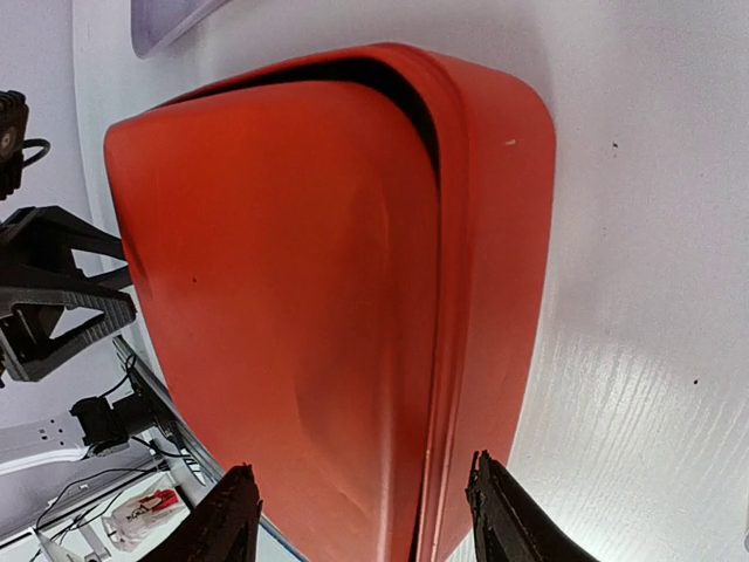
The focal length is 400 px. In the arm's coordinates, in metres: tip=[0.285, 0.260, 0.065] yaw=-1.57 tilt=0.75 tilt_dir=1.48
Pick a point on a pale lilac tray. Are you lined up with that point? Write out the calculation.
Pale lilac tray: pixel (159, 22)
Going straight down, the gripper lands at: (368, 482)
Offset right in the image ≈ -0.259 m
Offset up in the image ≈ 0.175 m
Image right, in the arm's axes = (cos(yaw), sin(yaw)) = (cos(-1.57), sin(-1.57)) = (0.001, -1.000)
Image up, in the arm's axes = (-sin(yaw), cos(yaw)) = (1.000, 0.001)
Move = offset right * image right + offset up * image up = -0.259 * (0.001, -1.000) + 0.175 * (1.000, 0.001) = (0.175, 0.259) m
Target = tip + move = (0.285, 0.260) + (0.175, 0.259) = (0.460, 0.519) m
Length of the move = sqrt(0.175^2 + 0.259^2) = 0.313 m
Lined up (within 0.02 m)? 0.313 >= 0.02, so no
